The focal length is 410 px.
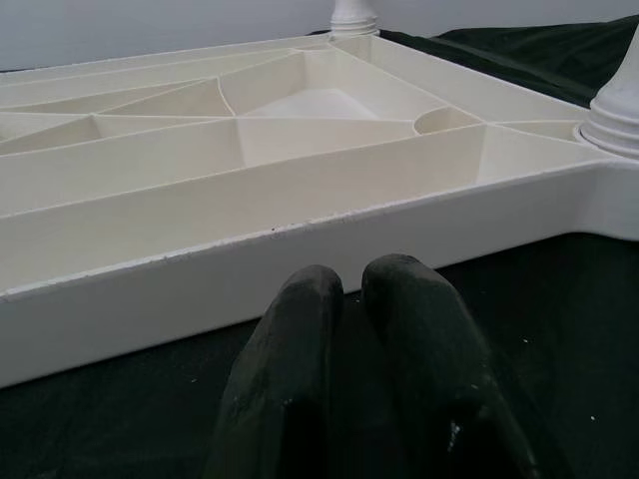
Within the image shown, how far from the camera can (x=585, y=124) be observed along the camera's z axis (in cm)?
15.1

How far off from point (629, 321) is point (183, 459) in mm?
141

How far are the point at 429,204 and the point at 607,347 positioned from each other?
7.0 centimetres

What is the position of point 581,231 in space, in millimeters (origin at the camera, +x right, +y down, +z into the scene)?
(105, -1, 161)

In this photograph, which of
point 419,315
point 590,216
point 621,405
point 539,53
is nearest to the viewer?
point 419,315

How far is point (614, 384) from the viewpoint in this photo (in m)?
0.114

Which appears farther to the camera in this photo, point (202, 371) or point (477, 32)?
point (477, 32)

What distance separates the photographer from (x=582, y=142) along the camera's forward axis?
14.9 centimetres

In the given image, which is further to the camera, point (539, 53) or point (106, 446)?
point (539, 53)

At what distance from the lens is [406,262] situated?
8.8 cm

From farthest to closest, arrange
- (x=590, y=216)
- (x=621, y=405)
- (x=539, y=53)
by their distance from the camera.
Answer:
(x=539, y=53) > (x=590, y=216) > (x=621, y=405)

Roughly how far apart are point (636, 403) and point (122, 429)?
143 millimetres

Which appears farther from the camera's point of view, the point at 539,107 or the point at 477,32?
the point at 477,32

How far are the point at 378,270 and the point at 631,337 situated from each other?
94mm

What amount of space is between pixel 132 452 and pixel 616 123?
184mm

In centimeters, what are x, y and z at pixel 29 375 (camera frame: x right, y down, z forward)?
(-8.9, 4.3, 12.4)

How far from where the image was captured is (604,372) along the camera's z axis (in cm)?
11.7

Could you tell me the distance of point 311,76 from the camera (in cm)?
32.9

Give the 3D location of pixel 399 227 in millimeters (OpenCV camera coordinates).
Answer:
(25, -2, 126)

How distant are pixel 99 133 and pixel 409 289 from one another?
0.683 ft

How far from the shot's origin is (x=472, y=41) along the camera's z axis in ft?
1.701

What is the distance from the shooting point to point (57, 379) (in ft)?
0.414

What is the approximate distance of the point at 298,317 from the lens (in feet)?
0.225
